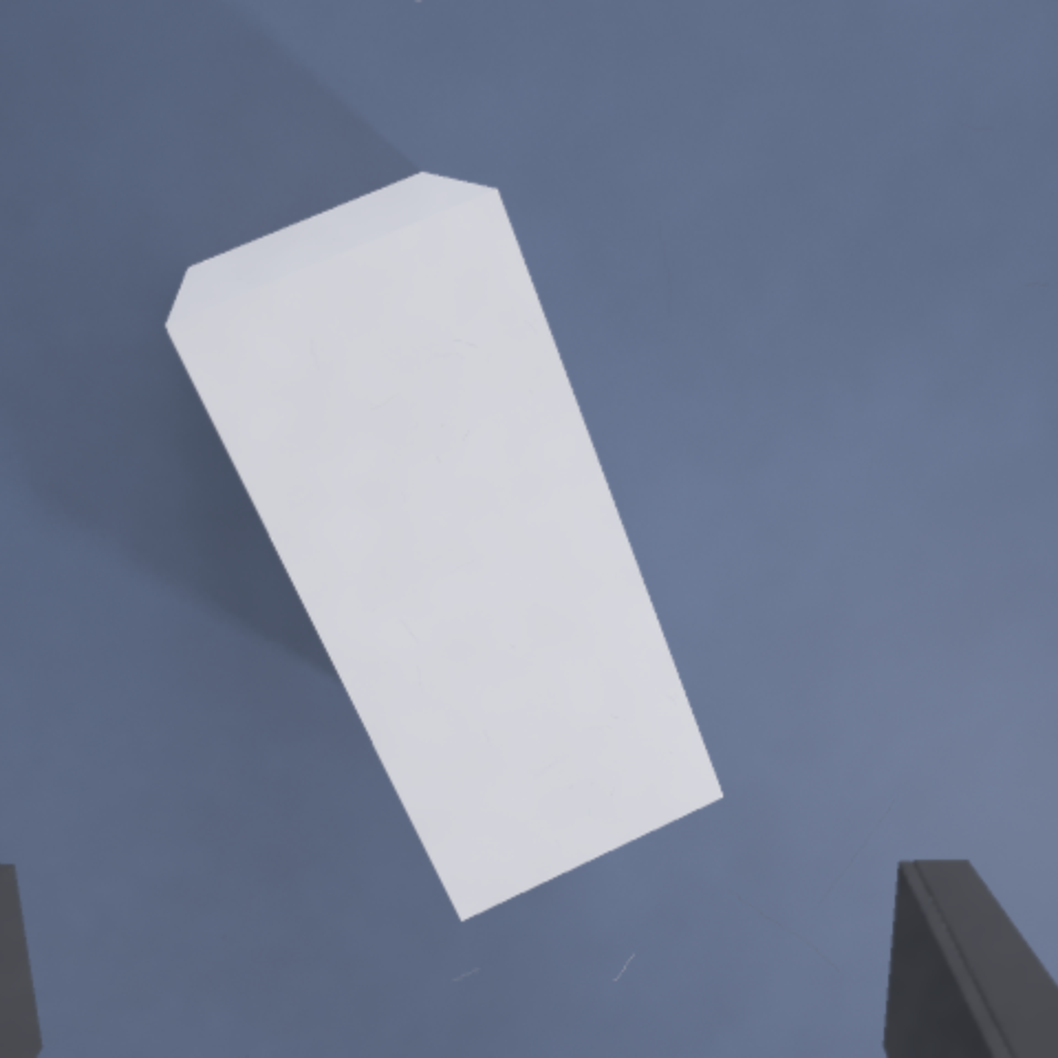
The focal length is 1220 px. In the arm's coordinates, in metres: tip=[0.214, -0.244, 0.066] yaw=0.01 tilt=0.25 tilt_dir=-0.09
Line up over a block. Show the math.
Block: pixel (448, 530)
Spot straight below the gripper: (366, 606)
Gap right in the image: about 0.014 m
Gap up in the image: about 0.013 m
Image right, in the arm's axes = (cos(yaw), sin(yaw)) = (cos(0.01), sin(0.01)) = (1.000, 0.010)
Image up, in the arm's axes = (-sin(yaw), cos(yaw)) = (-0.010, 1.000)
Move = gap right * image right + gap up * image up = 0.014 * (1.000, 0.010) + 0.013 * (-0.010, 1.000) = (0.014, 0.013) m
New position = tip + move = (0.214, -0.244) + (0.014, 0.013) = (0.228, -0.231) m
Distance to move = sqrt(0.014^2 + 0.013^2) = 0.019 m
Already lined up (within 0.02 m)? 0.019 < 0.02, so yes
